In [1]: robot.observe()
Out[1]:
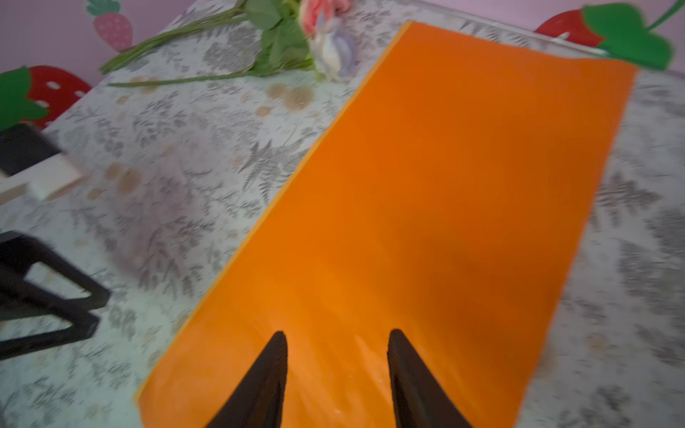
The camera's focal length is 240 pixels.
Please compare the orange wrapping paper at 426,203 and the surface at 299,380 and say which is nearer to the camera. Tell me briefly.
The surface at 299,380, it seems.
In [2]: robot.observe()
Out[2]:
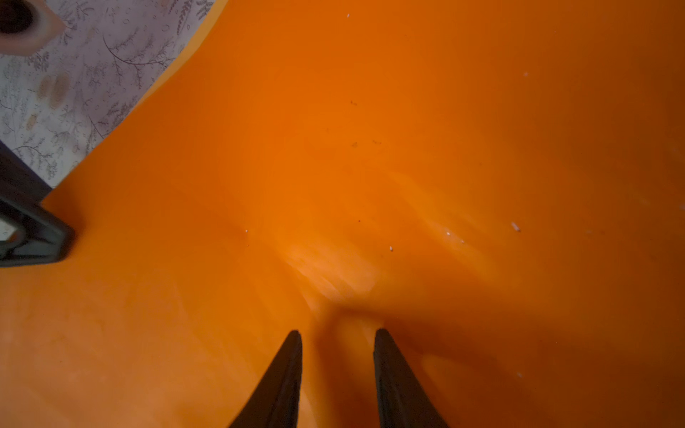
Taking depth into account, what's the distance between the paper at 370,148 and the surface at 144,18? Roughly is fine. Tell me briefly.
My estimate is 25 centimeters.
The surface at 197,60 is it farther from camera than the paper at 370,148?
yep
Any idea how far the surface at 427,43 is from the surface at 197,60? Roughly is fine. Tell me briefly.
About 15 centimeters.
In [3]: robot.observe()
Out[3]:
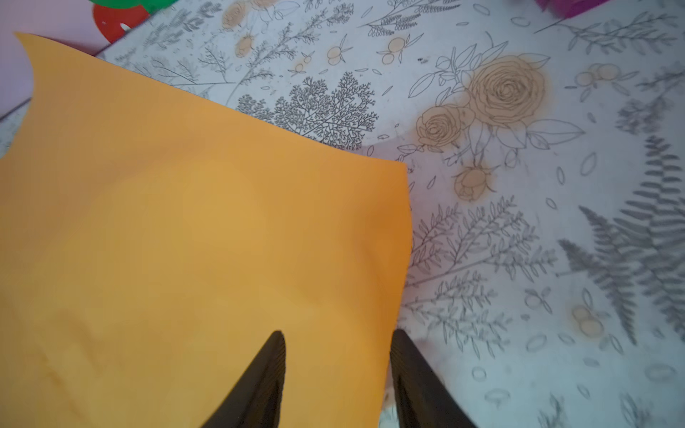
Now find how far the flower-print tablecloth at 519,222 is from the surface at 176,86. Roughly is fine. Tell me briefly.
Somewhere around 31 centimeters.
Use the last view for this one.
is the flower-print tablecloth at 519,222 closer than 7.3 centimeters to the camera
nope
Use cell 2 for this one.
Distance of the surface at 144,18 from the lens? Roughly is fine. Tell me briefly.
I'd say 21 centimeters.
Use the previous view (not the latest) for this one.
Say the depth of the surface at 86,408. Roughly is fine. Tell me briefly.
About 13 centimeters.
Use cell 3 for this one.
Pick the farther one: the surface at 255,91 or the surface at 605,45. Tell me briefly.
I'd go with the surface at 255,91.
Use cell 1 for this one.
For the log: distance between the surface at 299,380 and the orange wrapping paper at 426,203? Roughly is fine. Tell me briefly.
Just about 20 centimeters.
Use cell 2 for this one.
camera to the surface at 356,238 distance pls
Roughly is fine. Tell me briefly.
It's about 10 centimeters away.
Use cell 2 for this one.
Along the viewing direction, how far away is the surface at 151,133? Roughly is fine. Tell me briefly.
Close to 17 centimeters.
